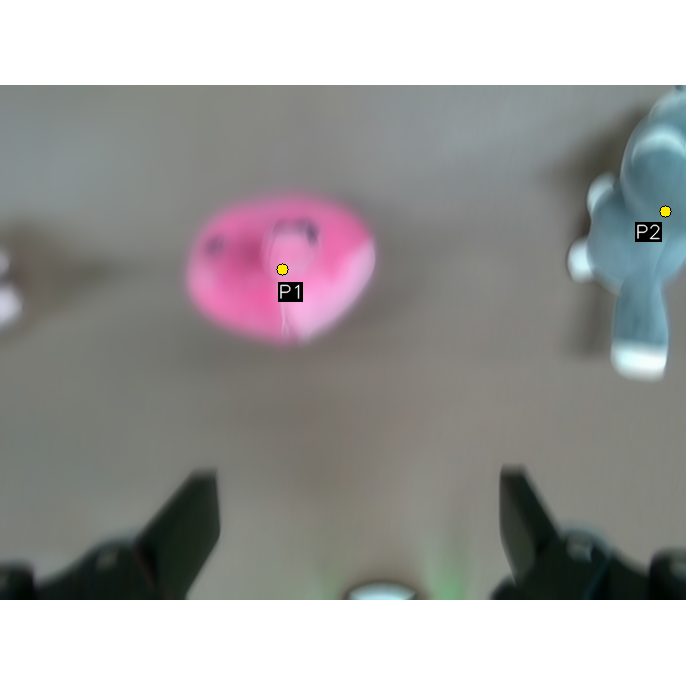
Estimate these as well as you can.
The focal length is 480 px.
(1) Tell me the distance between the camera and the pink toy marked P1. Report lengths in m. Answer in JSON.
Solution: {"result_m": 0.378}
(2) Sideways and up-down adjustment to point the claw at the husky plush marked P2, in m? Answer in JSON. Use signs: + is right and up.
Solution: {"right_m": 0.257, "up_m": 0.112}
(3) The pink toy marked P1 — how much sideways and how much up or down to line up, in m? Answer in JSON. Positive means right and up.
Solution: {"right_m": -0.074, "up_m": 0.063}
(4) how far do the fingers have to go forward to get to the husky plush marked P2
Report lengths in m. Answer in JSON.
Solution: {"result_m": 0.270}
